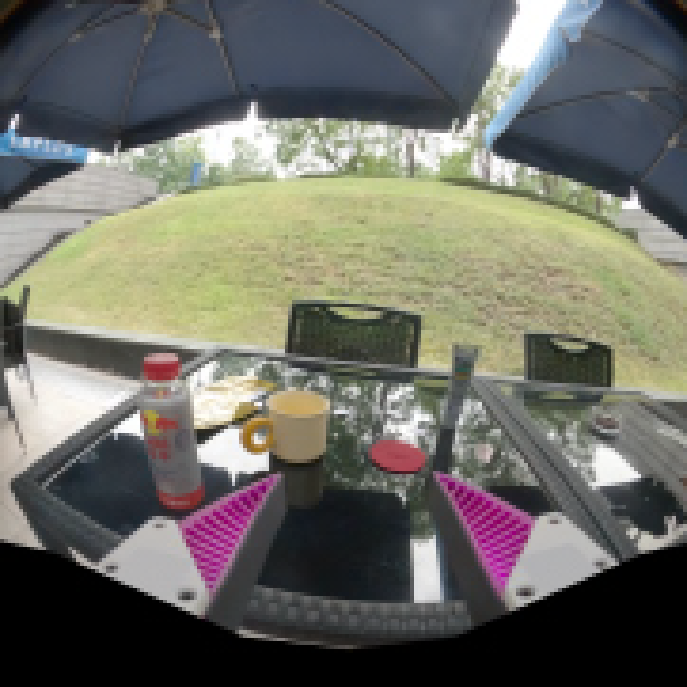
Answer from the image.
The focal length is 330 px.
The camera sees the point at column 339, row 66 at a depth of 1.32 m.
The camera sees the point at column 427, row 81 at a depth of 1.33 m.
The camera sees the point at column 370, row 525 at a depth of 0.35 m.
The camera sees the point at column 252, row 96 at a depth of 1.61 m.
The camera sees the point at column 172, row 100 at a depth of 1.54 m.
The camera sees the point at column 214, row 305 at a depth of 3.37 m.
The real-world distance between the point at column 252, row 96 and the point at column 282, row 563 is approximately 2.30 m.
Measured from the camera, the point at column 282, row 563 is 0.28 m away.
